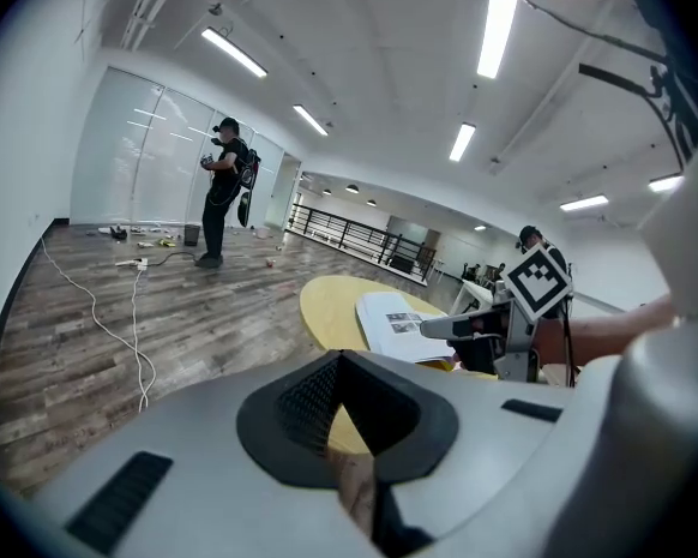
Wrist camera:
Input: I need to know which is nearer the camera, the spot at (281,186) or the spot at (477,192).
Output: The spot at (477,192).
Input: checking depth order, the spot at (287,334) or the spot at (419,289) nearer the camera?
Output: The spot at (287,334).
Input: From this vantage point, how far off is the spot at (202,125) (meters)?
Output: 2.01m.
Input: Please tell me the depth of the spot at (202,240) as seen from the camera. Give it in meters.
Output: 2.37m.
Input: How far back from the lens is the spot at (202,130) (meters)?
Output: 2.06m.
